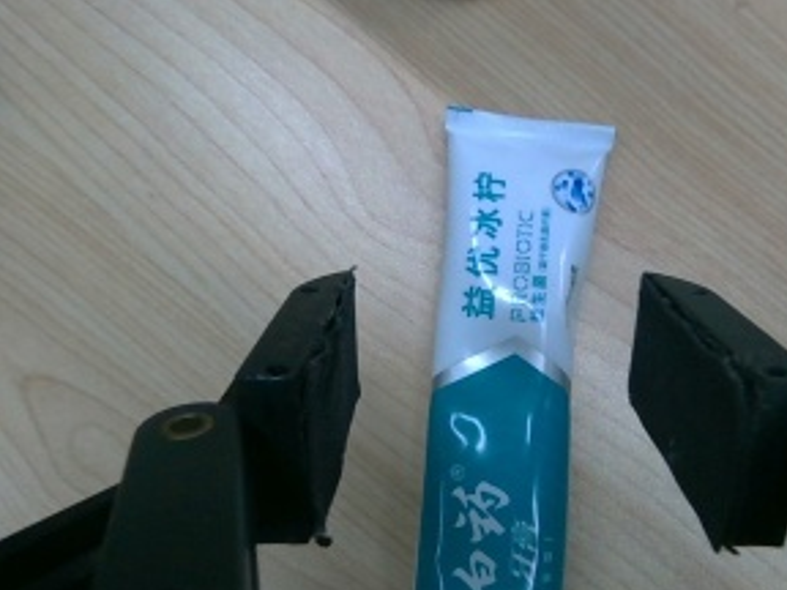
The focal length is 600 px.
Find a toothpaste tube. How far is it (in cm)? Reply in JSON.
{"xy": [528, 162], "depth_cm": 15.4}
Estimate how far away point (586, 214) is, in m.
0.152
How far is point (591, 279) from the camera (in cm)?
16.3
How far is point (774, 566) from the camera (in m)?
0.152
